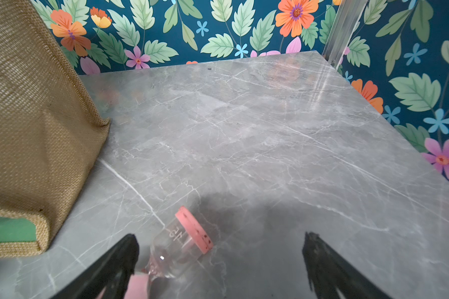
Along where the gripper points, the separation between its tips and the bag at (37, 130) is 7.9 cm.
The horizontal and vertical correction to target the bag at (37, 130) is 16.3 cm to the left and 3.3 cm up.
